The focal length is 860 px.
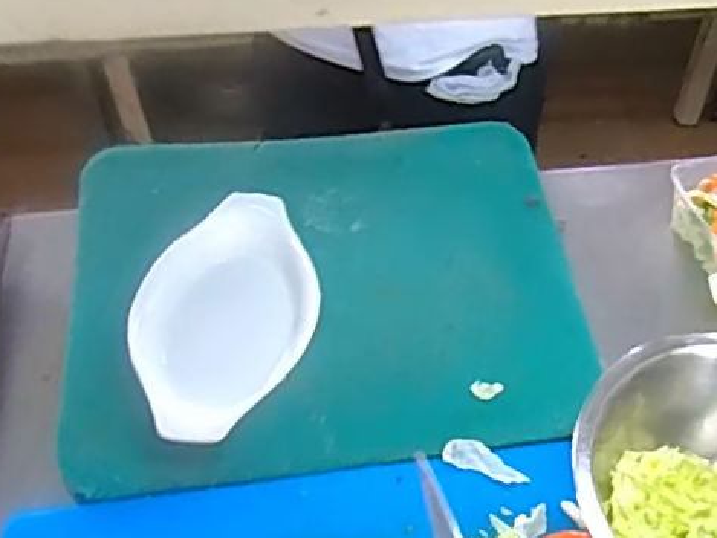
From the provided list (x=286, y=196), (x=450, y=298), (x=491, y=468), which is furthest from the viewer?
(x=286, y=196)

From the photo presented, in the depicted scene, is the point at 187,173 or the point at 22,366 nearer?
the point at 22,366

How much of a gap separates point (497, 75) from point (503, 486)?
0.504 meters

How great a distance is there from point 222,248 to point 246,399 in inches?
5.42

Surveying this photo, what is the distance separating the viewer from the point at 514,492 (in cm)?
57.3

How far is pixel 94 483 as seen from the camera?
0.584 meters

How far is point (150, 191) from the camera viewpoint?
0.770 meters

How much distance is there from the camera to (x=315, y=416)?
0.613 m

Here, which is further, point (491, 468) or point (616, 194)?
point (616, 194)

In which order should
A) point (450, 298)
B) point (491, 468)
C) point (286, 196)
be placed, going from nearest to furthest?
point (491, 468) < point (450, 298) < point (286, 196)

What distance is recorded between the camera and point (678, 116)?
7.158 ft

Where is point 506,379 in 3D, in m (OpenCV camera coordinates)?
(0.111, 0.083, 0.629)

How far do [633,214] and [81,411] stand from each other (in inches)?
19.42

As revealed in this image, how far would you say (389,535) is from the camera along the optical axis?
1.848ft

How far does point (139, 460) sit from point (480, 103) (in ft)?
1.774

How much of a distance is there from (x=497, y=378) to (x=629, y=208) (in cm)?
25.5

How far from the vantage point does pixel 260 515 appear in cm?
57.8

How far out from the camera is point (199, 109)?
2.052m

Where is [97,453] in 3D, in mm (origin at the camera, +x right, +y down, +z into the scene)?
(-171, 124, 591)

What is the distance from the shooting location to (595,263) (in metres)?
0.730

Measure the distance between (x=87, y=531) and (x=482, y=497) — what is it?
10.10 inches

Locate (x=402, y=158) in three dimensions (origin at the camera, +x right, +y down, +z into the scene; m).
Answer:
(0.043, -0.099, 0.800)

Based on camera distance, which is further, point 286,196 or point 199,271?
point 286,196
